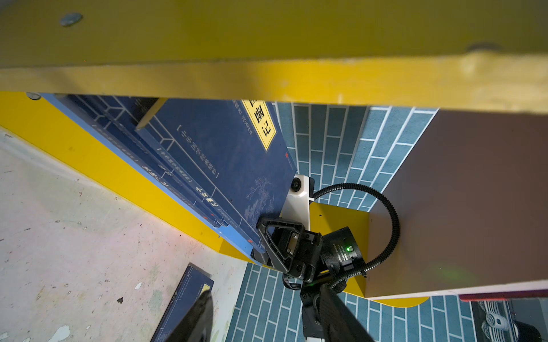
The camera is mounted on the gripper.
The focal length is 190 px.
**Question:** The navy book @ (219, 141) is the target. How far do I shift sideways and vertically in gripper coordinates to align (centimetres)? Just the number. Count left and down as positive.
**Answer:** 3.6, -4.9

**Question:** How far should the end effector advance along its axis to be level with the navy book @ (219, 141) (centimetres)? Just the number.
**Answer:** 7.7

